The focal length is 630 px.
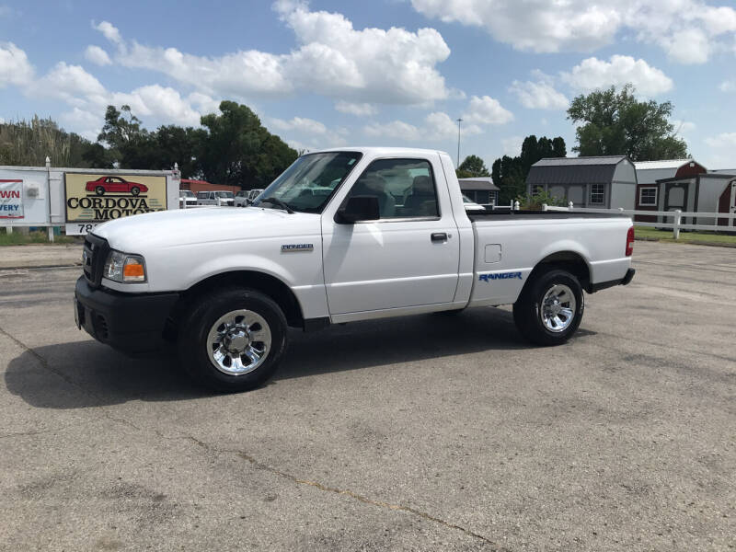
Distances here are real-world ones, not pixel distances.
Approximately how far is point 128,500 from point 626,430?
10.5 ft

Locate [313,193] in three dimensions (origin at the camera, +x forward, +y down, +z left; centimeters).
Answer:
(562, -73, 49)

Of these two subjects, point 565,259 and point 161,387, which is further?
point 565,259

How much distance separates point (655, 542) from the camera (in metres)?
2.96

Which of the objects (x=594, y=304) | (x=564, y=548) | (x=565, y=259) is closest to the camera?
(x=564, y=548)

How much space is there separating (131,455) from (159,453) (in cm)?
16

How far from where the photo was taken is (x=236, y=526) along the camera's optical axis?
3051mm

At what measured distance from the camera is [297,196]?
5.75 metres

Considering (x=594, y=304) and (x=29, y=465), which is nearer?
(x=29, y=465)

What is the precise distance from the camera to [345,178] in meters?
5.53

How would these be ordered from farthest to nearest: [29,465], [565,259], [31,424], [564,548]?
[565,259]
[31,424]
[29,465]
[564,548]

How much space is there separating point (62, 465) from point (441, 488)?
220cm

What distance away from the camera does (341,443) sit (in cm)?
407

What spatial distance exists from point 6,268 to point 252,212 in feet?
32.1

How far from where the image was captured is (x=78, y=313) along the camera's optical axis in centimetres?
522

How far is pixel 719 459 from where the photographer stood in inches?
153

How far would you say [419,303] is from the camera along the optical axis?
582 cm

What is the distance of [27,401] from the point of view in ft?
15.7

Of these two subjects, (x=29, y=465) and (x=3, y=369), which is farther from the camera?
(x=3, y=369)

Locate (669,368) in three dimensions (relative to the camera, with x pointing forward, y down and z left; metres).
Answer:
(5.84, 0.85, -2.78)

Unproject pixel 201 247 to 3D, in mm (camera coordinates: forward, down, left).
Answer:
(4789, -212, 1263)

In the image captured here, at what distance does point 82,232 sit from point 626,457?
1719 cm

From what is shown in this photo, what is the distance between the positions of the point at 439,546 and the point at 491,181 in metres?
75.3
